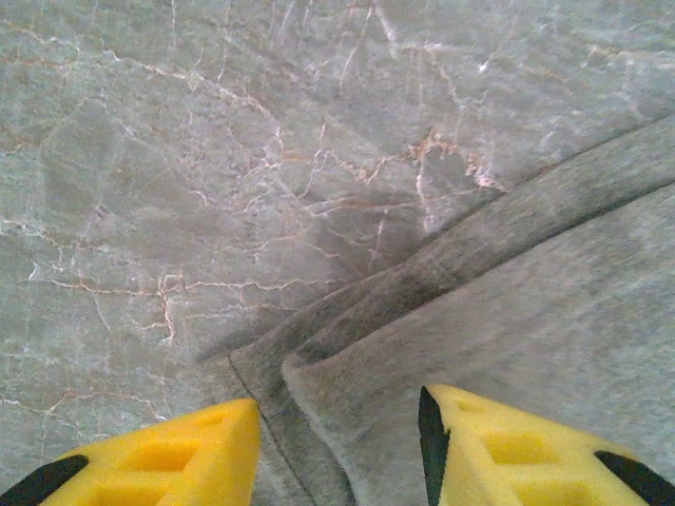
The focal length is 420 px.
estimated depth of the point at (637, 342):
4.6 inches
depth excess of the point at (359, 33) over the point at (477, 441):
2.0 inches
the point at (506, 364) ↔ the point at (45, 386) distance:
5.7 inches
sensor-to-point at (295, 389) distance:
4.7 inches
